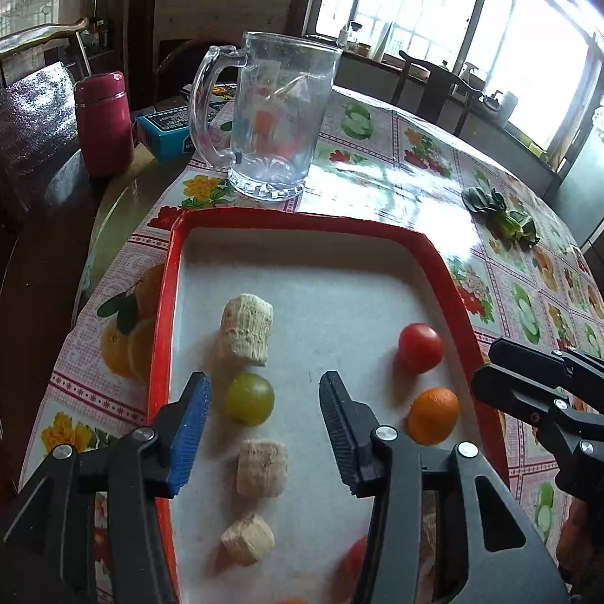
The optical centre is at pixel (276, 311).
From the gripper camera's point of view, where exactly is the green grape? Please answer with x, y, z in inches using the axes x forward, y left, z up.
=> (5.2, 0.3, -1.8)
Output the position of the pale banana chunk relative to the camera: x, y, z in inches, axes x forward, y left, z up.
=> (5.8, 0.4, -0.5)
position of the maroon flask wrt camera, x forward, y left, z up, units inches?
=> (9.7, 7.3, 8.3)
